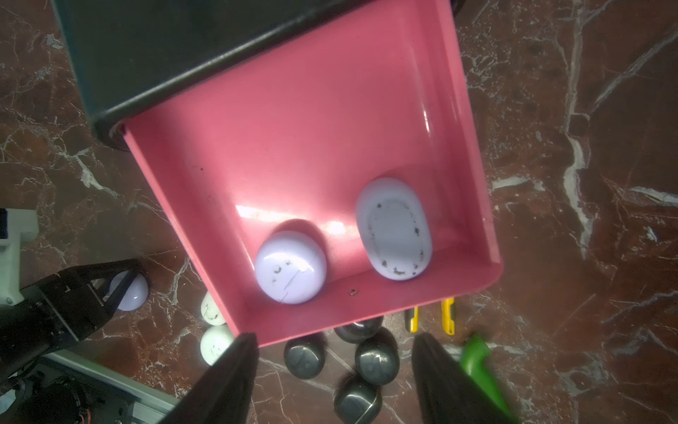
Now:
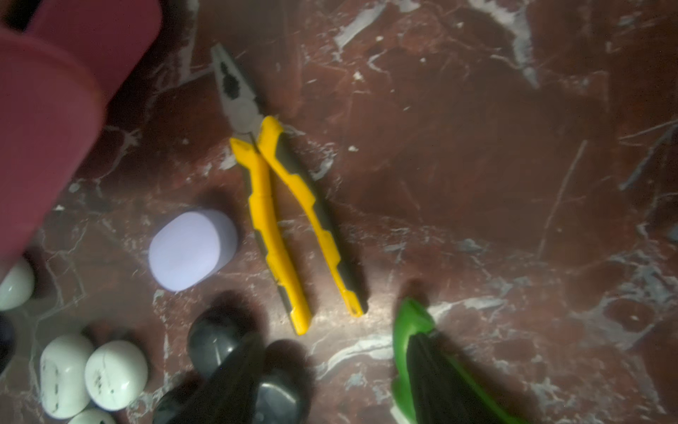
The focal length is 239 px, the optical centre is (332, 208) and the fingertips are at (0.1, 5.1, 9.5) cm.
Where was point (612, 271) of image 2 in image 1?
[581, 358]
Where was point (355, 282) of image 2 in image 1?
[455, 317]
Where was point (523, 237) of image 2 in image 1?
[547, 326]
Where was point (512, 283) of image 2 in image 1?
[532, 346]
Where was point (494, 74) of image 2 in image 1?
[566, 243]
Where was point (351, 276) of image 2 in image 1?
[453, 312]
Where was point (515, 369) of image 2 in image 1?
[516, 388]
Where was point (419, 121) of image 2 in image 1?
[520, 247]
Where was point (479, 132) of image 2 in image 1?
[547, 266]
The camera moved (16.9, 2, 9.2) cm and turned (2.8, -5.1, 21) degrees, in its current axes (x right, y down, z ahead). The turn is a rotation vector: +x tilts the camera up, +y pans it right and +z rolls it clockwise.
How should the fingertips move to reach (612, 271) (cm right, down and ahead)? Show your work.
Same point in image 1: (581, 358)
Lens distortion: small, but non-square pixels can throw off triangulation
Depth by eye ~ 12.3 cm
Right of the camera ~ 14.5 cm
Down from the camera ~ 3.1 cm
From the fingertips = (right, down, depth) - fingertips = (14.5, 3.1, 12.3) - (0.1, 5.1, 9.5) = (14.4, -2.0, 2.8) cm
Would closing now pinch that exact spot? no
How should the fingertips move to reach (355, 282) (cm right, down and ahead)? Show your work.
Same point in image 1: (455, 317)
Lens distortion: small
With the camera's turn undone = (455, 317) rotated by (-2.8, 5.1, -21) degrees = (522, 278)
Shift in x = 522 - 355 = 167 px
Pixels from centre = 522 - 332 = 190 px
Depth = (focal length * move right - pixels from centre * move ahead) / shift = (239 * 16.9 - 190 * 9.2) / 167 = (4039.1 - 1748) / 167 = 2291.1 / 167 = 13.7 cm
Right of the camera ~ 1.3 cm
Down from the camera ~ 4.0 cm
From the fingertips = (right, down, depth) - fingertips = (1.3, 4.0, 13.7) - (0.1, 5.1, 9.5) = (1.2, -1.1, 4.2) cm
Would closing now pinch that exact spot? no
